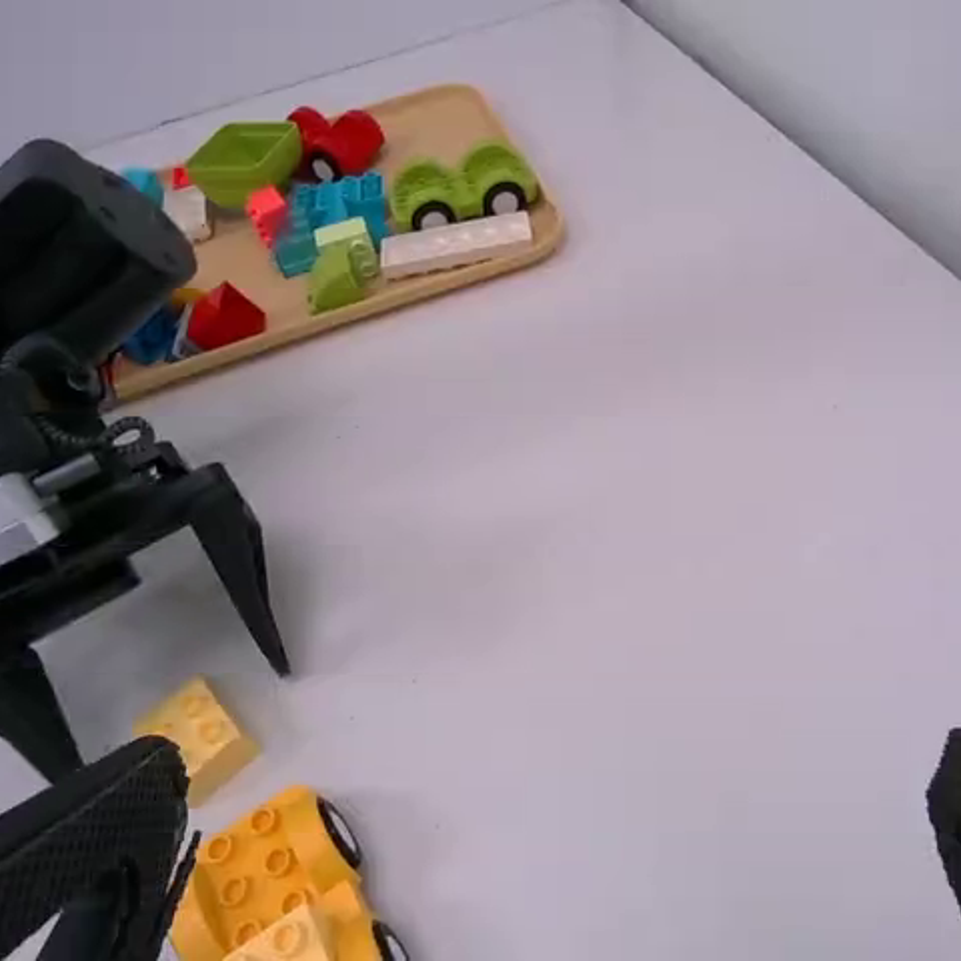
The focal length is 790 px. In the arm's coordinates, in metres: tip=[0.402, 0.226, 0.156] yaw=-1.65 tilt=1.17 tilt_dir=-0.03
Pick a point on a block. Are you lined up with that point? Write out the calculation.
Block: pixel (217, 749)
Going straight down, the gripper lands: below the picture
Error right in the picture ≈ -0.155 m
Error up in the picture ≈ 0.085 m
Picture right, in the arm's axes = (cos(yaw), sin(yaw)) = (cos(-1.65), sin(-1.65)) = (-0.079, -0.997)
Picture up, in the arm's axes = (-sin(yaw), cos(yaw)) = (0.997, -0.079)
Move = error right × picture right + error up × picture up = -0.155 × (-0.079, -0.997) + 0.085 × (0.997, -0.079) = (0.097, 0.148) m
Target = tip + move = (0.402, 0.226) + (0.097, 0.148) = (0.499, 0.374) m
Length of the move = √(0.097² + 0.148²) = 0.177 m
Lined up (within 0.02 m)? 0.177 ≥ 0.02, so no
